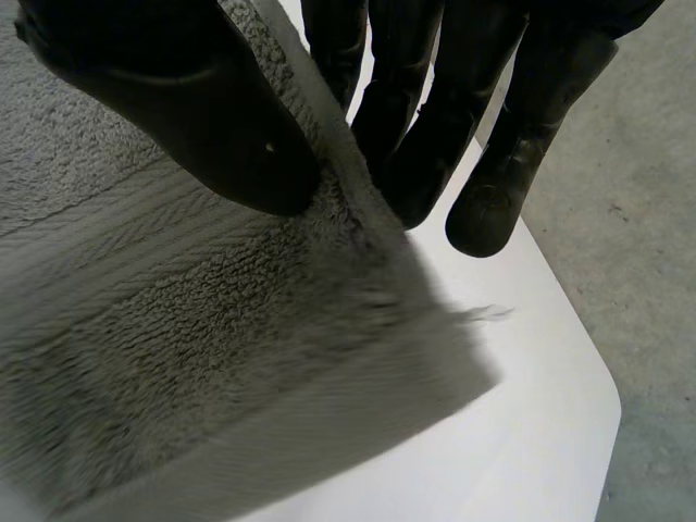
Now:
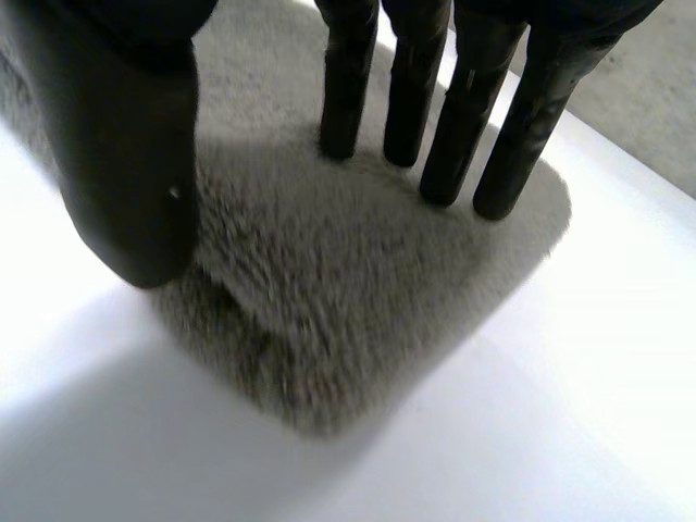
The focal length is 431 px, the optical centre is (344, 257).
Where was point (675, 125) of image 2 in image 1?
[544, 173]
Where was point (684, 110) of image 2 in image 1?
[554, 162]
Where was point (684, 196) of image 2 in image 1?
[526, 237]
